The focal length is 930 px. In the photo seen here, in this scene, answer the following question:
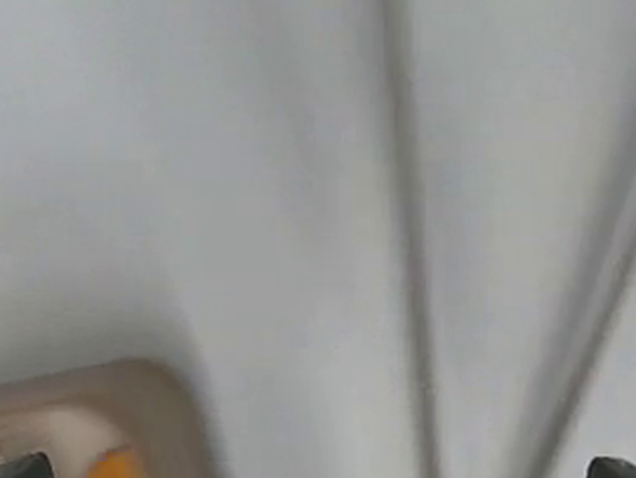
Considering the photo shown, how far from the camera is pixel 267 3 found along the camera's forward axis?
0.304 metres

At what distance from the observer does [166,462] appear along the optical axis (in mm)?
281

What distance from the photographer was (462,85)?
0.972 ft

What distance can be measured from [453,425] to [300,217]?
86 millimetres

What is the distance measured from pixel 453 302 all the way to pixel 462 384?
2.8 cm

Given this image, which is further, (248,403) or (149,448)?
(248,403)

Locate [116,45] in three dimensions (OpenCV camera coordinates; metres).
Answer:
(-0.066, -0.062, 0.313)

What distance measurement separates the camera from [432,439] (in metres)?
0.305

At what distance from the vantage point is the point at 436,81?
11.71 inches

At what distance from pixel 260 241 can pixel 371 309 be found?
0.142 feet

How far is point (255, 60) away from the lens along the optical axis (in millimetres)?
306

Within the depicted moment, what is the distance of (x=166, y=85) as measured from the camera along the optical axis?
311 millimetres

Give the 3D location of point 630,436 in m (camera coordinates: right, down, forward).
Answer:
(0.102, 0.064, 0.295)

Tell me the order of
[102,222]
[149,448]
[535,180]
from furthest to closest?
[102,222]
[535,180]
[149,448]

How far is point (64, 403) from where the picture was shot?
0.907ft

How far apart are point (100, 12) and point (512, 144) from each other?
140 mm

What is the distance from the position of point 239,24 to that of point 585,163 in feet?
0.387

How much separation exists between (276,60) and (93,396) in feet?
0.397

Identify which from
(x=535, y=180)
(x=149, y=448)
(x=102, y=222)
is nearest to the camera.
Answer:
(x=149, y=448)

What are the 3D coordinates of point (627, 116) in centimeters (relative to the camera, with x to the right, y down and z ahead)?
(9.5, -3.7, 28.9)

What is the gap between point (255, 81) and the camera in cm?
30.7

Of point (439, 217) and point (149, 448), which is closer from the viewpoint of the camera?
point (149, 448)
